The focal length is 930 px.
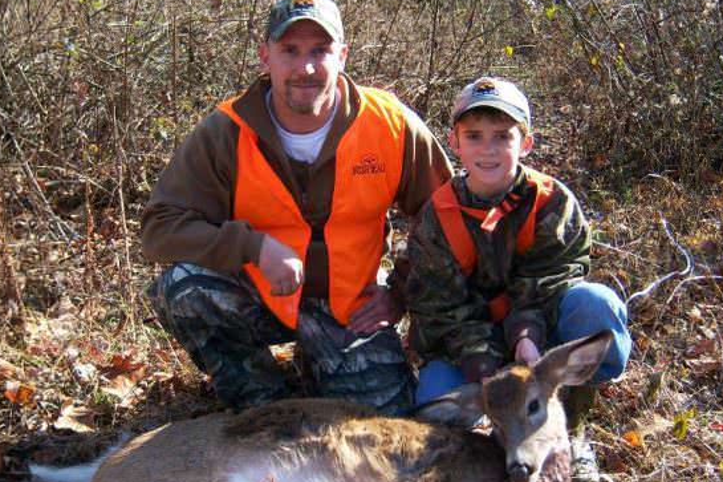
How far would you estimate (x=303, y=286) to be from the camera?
14.6 ft

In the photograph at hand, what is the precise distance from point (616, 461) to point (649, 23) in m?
3.91

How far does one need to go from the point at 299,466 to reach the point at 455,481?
61cm

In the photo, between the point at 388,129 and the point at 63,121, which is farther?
the point at 63,121

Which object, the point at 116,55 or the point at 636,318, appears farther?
the point at 116,55

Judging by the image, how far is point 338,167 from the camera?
430 cm

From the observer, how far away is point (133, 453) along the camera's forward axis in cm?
357

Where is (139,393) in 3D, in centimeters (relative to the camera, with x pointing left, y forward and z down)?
(110, 458, 76)

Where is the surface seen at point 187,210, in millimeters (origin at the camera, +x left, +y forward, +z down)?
(787, 4190, -138)

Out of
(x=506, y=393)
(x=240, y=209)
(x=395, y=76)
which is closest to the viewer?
(x=506, y=393)

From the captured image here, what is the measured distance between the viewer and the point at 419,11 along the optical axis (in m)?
7.95

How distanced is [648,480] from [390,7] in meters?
5.20

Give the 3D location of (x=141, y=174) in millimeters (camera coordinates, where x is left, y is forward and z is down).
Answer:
(1507, 6328, -454)

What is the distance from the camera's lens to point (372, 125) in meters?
4.37

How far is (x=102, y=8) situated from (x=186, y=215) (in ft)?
8.94

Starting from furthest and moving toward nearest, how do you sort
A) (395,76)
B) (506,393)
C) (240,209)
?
(395,76)
(240,209)
(506,393)

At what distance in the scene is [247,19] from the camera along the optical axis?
6.96m

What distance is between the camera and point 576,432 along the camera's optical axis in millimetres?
4138

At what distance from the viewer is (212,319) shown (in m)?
4.26

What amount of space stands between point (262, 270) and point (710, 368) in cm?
226

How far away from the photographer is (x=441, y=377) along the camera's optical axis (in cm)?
426

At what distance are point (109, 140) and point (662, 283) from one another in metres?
3.74

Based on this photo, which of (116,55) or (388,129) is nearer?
(388,129)
